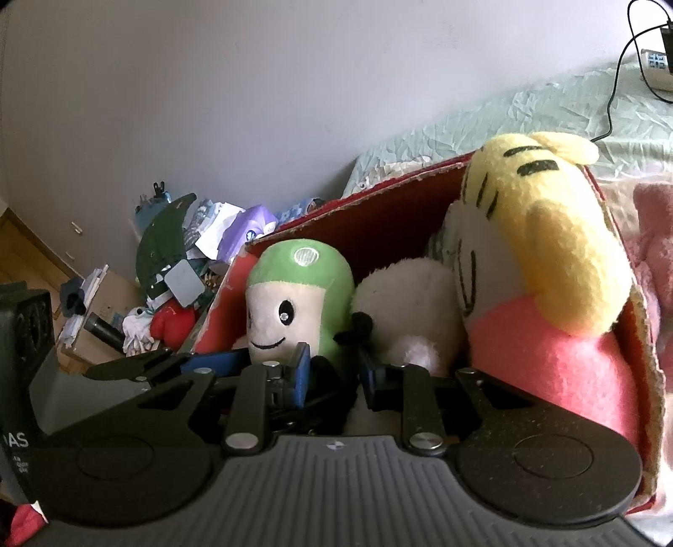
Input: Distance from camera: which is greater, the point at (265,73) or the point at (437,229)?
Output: The point at (265,73), by depth.
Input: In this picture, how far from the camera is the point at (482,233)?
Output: Looks like 12.0 cm.
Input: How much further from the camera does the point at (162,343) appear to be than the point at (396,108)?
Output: I'd say 13.4 cm.
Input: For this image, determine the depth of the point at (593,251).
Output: The camera is 6.7 cm from the point at (593,251).
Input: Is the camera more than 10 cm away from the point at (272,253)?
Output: yes
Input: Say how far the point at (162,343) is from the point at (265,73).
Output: They're about 64.7 cm apart.
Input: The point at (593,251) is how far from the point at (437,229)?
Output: approx 15.2 cm
